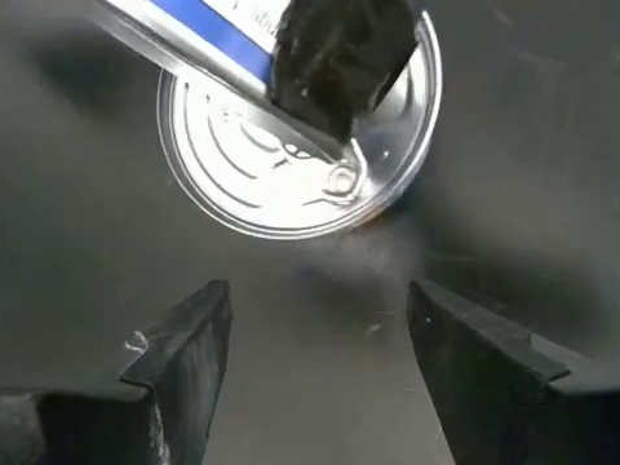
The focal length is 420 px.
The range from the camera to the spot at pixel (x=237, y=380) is 17.1 cm.
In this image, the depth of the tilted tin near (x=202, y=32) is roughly 6.9 cm.
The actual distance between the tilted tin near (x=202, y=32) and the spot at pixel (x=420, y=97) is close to 9.7 cm.
